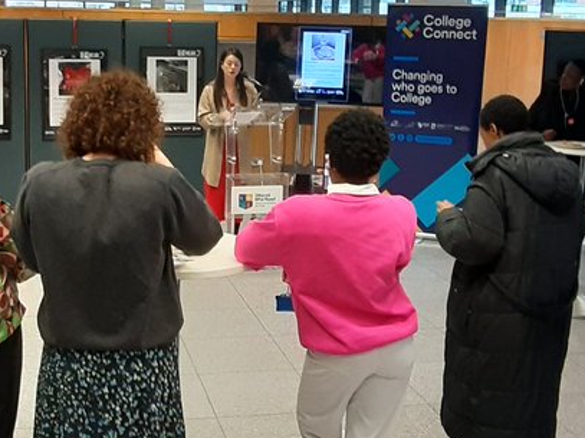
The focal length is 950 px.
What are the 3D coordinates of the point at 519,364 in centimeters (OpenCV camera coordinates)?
(84, 54, 368)

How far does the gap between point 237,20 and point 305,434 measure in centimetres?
619

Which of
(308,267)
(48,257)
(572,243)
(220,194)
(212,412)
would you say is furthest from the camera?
(220,194)

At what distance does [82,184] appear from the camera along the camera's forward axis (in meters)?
2.42

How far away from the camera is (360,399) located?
3.10m

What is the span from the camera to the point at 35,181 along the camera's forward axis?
245cm

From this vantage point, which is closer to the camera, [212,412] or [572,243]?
[572,243]

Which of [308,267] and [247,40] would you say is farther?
[247,40]

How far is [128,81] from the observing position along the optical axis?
2.54 m

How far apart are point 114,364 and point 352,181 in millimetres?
975

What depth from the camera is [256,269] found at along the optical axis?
124 inches

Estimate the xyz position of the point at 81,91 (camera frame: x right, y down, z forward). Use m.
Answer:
(-0.57, -0.34, 2.50)

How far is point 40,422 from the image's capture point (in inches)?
104

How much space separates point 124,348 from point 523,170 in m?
1.71

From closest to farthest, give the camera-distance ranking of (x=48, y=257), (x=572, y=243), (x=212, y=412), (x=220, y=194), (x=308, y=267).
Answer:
(x=48, y=257), (x=308, y=267), (x=572, y=243), (x=212, y=412), (x=220, y=194)

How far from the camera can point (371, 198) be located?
2.99 metres

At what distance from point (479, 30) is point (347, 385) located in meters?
5.51

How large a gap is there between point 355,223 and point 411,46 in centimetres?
558

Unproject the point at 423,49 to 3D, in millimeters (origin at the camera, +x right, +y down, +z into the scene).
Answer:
(1088, -1443, 8208)

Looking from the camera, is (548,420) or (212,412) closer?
(548,420)

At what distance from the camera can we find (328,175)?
3264 mm

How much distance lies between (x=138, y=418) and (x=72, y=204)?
2.03 ft

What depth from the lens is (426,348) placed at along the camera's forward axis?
227 inches
